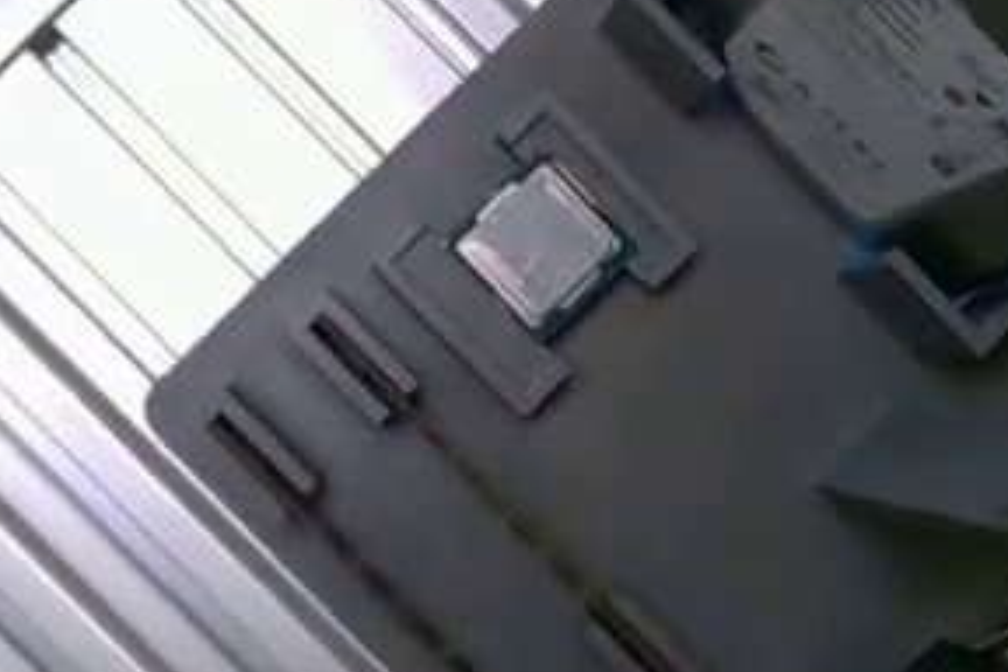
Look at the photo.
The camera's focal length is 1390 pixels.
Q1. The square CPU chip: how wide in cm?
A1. approximately 3.5 cm

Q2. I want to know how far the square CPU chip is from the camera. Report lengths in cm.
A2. approximately 35.8 cm

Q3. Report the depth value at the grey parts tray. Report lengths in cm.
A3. approximately 37.0 cm

